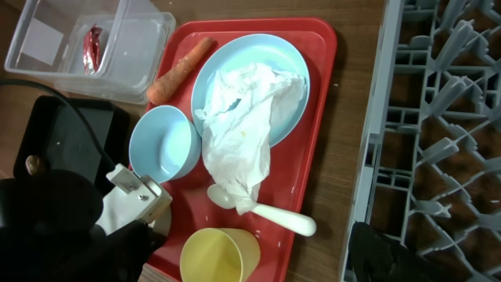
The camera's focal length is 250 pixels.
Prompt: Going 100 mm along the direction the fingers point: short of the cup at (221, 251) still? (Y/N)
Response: Y

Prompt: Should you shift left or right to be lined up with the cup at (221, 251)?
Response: left

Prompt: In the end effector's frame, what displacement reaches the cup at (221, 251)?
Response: 35 mm to the left / 198 mm down / 168 mm forward

